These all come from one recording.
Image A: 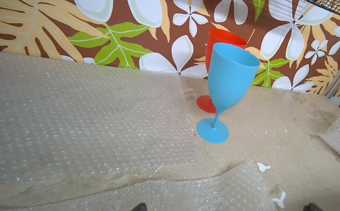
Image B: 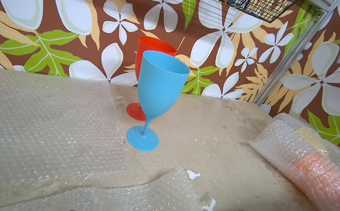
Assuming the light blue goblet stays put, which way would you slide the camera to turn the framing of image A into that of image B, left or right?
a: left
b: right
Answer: b
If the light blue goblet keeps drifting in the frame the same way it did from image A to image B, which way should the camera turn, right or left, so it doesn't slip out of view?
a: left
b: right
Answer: a
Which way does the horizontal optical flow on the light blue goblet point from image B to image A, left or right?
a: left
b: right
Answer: b
